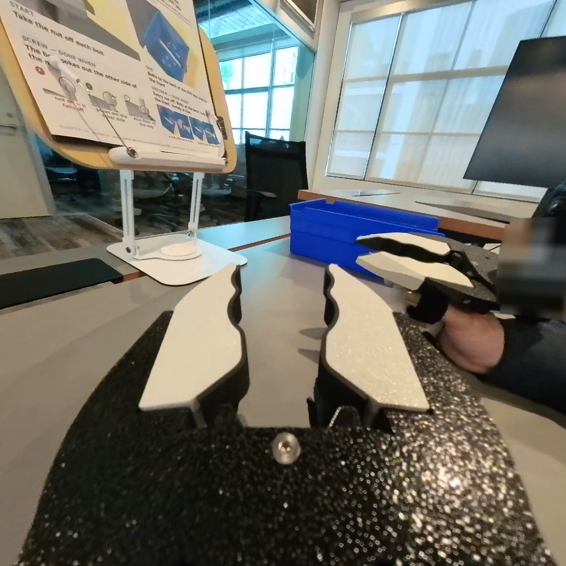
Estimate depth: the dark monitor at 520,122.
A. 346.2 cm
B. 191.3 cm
B.
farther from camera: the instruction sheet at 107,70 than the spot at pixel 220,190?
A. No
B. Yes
A.
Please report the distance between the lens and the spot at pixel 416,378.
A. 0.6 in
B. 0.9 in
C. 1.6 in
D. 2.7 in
D.
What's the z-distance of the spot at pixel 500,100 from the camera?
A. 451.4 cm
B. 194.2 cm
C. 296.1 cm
B.
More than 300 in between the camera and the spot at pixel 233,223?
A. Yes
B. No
B.
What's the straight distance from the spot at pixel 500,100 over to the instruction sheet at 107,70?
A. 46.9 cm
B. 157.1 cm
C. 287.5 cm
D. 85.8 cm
C.
